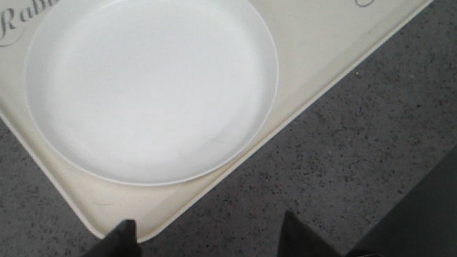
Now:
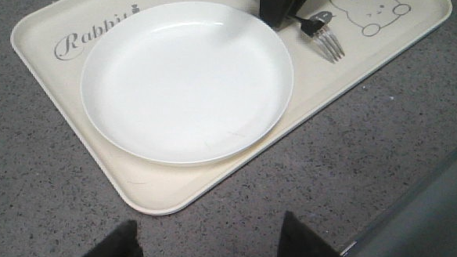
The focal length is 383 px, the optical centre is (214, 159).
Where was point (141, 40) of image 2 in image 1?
[95, 16]
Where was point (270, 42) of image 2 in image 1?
[248, 18]
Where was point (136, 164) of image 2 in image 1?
[101, 180]
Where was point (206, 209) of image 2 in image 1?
[184, 231]
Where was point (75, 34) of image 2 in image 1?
[11, 10]
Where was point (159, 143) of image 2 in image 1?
[126, 153]
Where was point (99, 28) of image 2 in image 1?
[41, 1]
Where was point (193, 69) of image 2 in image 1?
[161, 54]
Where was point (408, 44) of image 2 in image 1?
[408, 18]
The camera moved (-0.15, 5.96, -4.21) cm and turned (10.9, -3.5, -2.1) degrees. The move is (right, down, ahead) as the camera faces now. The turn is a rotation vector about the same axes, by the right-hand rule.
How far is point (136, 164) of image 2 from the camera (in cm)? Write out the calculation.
Same point in image 1: (101, 180)
Lens distortion: small
With the camera's turn undone = (101, 180) rotated by (-10.9, 3.5, 2.1) degrees = (121, 250)
Shift in y = 250 - 164 = 86 px
Pixels from centre = 250 - 159 = 91 px
Depth = (focal length · move down - pixels from centre · move ahead) / shift = (383 · 5.96 - 91 · (-4.21)) / 86 = (2282.68 - (-383.11)) / 86 = 2665.79 / 86 = 31.0 cm
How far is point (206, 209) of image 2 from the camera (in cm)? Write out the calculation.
Same point in image 1: (184, 231)
Lens distortion: small
With the camera's turn undone = (184, 231) rotated by (-10.9, 3.5, 2.1) degrees = (202, 309)
Shift in y = 309 - 209 = 100 px
Pixels from centre = 309 - 159 = 150 px
Depth = (focal length · move down - pixels from centre · move ahead) / shift = (383 · 5.96 - 150 · (-4.21)) / 100 = (2282.68 - (-631.5)) / 100 = 2914.18 / 100 = 29.1 cm
